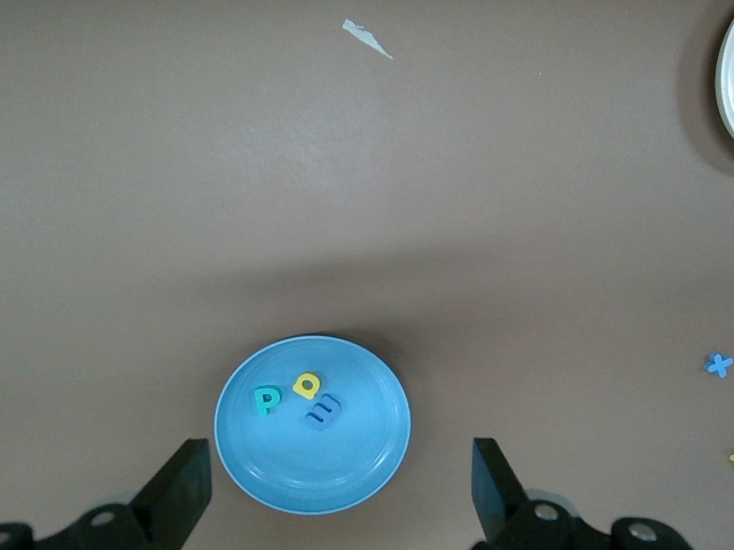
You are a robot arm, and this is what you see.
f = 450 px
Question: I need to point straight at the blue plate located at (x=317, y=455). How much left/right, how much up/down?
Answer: 4.7 cm left, 15.3 cm down

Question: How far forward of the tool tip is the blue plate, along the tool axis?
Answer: 29.8 cm

